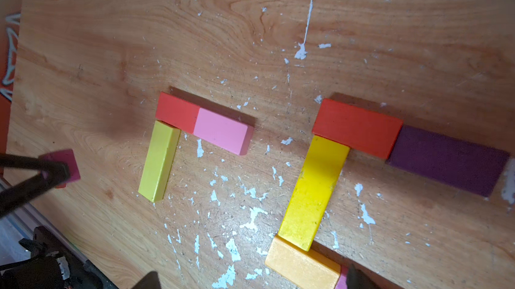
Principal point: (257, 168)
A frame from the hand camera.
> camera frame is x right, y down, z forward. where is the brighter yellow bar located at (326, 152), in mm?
(60, -9, 170)
